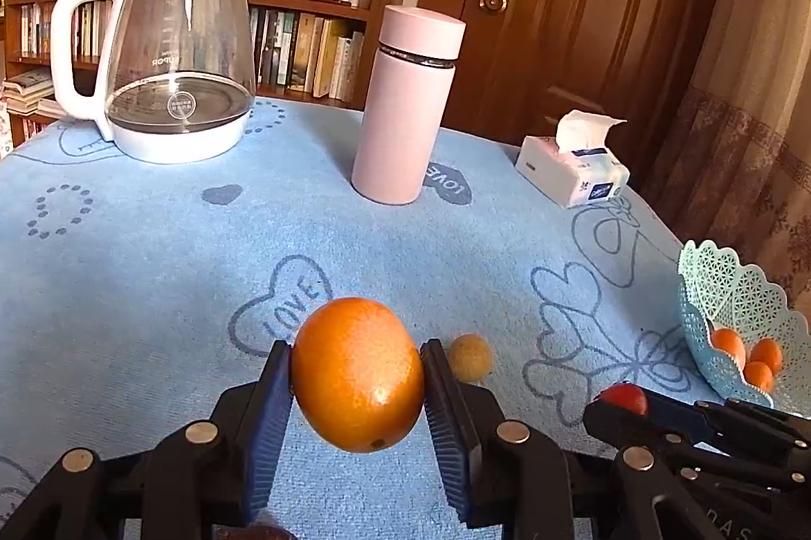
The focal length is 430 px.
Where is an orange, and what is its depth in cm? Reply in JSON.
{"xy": [355, 359], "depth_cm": 10.2}
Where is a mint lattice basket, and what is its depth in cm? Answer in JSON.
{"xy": [720, 290], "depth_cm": 32.3}
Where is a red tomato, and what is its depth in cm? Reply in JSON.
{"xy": [628, 396], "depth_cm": 16.2}
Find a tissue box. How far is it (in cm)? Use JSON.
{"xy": [586, 174], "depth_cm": 41.6}
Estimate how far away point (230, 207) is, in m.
0.311
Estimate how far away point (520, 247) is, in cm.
34.6
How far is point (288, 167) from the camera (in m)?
0.379
